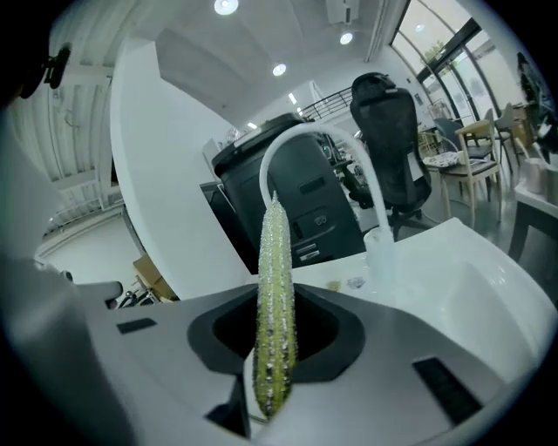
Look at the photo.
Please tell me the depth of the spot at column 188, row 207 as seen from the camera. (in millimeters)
The spot at column 188, row 207 sits about 417 millimeters away.
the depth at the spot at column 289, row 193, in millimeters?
572 millimeters or so.
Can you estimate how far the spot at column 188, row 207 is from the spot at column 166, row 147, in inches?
Roughly 10.6 inches.
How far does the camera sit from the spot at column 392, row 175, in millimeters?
Close to 606 millimeters.
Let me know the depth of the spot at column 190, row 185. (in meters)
0.443 meters from the camera.
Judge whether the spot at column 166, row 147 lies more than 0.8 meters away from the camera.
no
